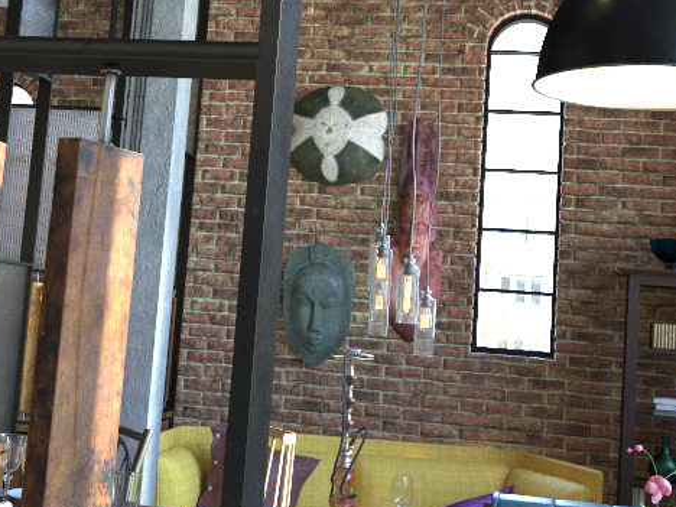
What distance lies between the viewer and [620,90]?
10.2ft

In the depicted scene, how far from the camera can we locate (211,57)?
2.10 feet

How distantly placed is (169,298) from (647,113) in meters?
2.66

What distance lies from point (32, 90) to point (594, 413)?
3450 millimetres

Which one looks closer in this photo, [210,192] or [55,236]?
[55,236]

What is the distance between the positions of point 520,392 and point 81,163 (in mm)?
5966

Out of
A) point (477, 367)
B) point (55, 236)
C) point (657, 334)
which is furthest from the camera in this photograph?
point (477, 367)

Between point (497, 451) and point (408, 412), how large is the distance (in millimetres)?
476

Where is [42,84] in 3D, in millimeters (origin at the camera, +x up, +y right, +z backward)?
(606, -1065, -4496)

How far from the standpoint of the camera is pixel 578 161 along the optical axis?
21.3 feet

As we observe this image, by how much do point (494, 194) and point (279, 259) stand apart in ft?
20.0

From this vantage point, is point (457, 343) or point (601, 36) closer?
point (601, 36)

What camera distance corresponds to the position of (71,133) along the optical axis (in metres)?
5.08

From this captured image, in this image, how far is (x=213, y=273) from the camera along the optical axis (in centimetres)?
640

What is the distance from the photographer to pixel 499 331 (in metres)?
6.64

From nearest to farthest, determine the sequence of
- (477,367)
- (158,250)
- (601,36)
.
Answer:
(601,36)
(158,250)
(477,367)

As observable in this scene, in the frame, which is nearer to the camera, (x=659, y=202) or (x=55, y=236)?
(x=55, y=236)

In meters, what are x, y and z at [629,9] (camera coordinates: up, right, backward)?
(0.51, 0.60, -2.66)

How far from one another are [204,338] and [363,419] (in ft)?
3.00

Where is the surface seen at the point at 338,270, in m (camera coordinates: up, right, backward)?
(-0.09, 0.00, -6.58)

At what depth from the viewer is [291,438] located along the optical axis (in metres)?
3.44

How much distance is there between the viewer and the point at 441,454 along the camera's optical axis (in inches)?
252

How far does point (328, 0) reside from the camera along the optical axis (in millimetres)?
6771
